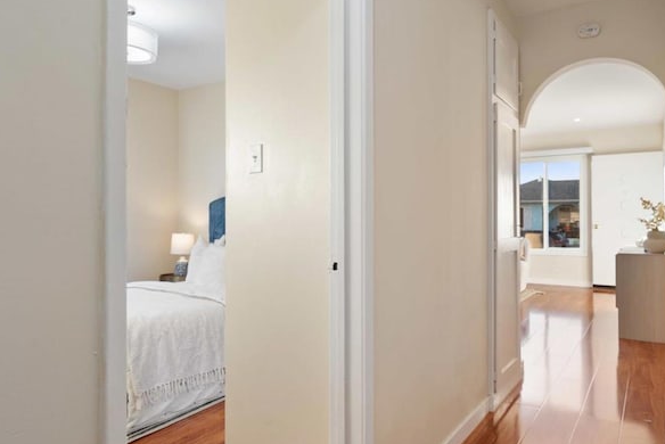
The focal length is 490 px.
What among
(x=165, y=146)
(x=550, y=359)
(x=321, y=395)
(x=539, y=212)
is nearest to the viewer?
(x=321, y=395)

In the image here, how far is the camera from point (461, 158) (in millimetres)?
2499

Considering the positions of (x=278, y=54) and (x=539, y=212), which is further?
(x=539, y=212)

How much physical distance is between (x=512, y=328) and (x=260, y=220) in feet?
6.84

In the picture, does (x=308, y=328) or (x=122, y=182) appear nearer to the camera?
(x=122, y=182)

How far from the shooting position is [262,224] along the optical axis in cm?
204

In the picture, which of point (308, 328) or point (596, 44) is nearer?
point (308, 328)

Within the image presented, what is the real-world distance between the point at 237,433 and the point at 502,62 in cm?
258

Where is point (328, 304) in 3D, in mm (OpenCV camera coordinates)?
(-14, 307, 1824)

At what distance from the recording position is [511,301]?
3.24 metres

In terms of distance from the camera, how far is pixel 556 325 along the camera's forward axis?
5200 mm

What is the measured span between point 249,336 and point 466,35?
186 centimetres

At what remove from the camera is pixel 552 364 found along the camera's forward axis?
3758 millimetres

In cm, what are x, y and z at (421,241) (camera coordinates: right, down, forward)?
(38, 9, 209)

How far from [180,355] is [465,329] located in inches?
65.8

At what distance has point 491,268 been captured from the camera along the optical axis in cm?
286

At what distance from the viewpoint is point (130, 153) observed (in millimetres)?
4790

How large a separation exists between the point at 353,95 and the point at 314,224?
513 mm

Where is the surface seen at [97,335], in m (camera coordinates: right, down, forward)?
(-0.42, 0.20, 0.88)

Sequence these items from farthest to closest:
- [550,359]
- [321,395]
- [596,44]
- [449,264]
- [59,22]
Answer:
[550,359] → [596,44] → [449,264] → [321,395] → [59,22]

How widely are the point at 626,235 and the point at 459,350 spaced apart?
6725 mm

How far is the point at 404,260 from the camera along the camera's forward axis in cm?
194

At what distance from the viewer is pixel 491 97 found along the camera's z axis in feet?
9.33
